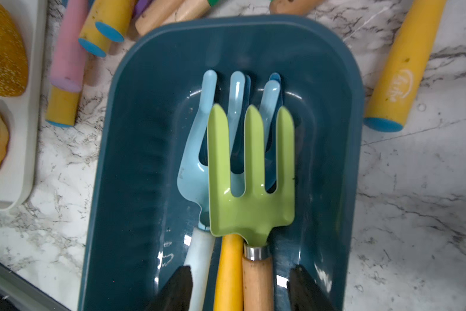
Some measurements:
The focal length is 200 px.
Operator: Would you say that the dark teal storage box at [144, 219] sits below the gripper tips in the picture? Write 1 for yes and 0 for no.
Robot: 0.
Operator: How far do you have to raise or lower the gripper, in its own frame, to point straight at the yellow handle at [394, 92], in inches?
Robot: Go 2.8 inches up.
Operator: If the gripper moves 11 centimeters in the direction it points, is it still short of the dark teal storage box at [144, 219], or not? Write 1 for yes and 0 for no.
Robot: 0
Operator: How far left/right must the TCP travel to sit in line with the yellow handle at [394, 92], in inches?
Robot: That's 4.1 inches right.
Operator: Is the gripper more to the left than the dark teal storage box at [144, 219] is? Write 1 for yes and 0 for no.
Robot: 0
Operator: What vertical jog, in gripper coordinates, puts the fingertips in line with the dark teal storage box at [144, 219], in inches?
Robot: It's 1.3 inches down in the gripper's frame.
